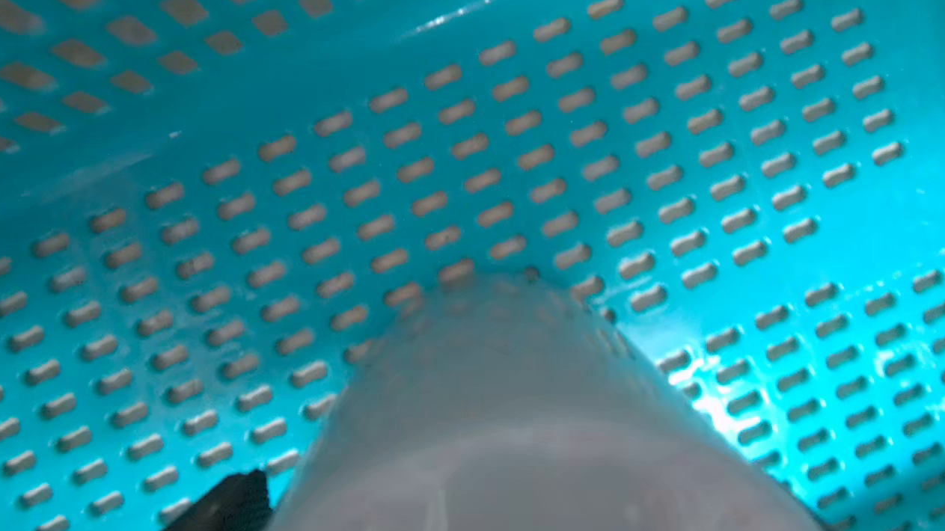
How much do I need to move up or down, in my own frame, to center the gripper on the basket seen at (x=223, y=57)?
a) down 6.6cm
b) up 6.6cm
b)
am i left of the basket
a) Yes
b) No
b)
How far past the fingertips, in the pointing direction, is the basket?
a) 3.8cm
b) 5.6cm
b)
